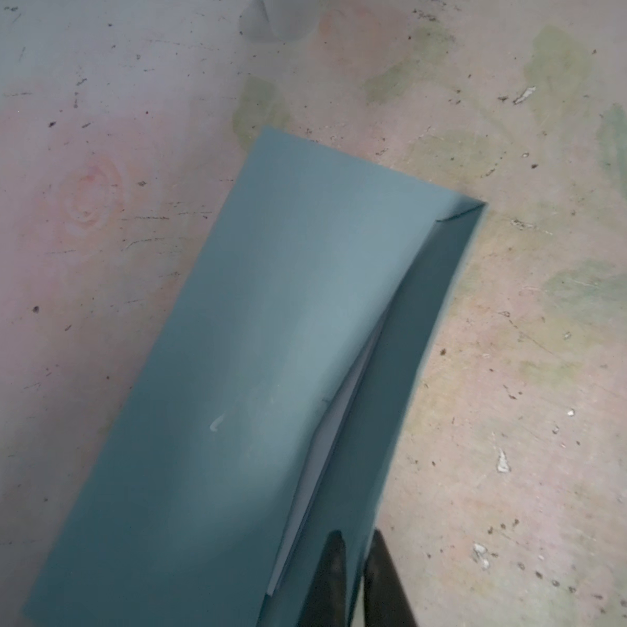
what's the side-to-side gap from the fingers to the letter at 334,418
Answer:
About 0.6 cm to the left, I think.
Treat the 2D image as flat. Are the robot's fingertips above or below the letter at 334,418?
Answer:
The robot's fingertips appear below the letter at 334,418 in the 2D image.
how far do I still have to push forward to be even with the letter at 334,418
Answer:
Still 5.2 cm.
